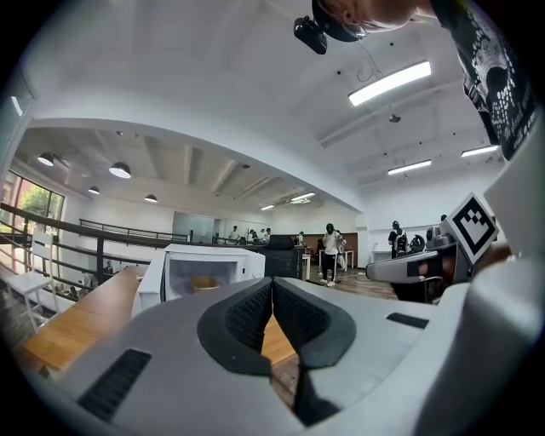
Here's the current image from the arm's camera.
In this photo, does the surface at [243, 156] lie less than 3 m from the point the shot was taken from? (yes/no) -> Yes.
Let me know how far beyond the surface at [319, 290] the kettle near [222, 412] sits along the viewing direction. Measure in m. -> Kettle not visible.
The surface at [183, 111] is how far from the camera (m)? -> 1.12 m.
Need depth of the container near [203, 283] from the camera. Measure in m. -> 0.56 m.
